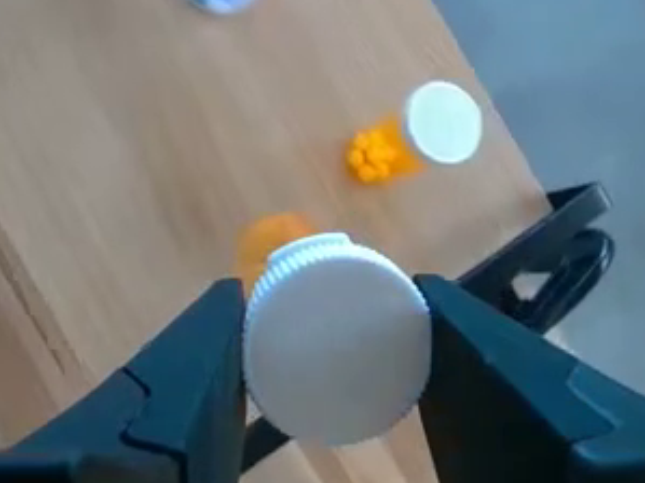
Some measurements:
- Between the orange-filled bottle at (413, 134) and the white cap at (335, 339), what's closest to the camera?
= white cap
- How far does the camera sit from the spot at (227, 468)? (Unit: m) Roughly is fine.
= 0.08
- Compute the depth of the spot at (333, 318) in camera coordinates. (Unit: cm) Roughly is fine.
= 9
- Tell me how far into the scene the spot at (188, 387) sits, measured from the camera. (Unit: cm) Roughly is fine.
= 7
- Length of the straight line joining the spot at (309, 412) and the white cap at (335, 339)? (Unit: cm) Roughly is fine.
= 1
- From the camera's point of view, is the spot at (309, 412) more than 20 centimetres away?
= No
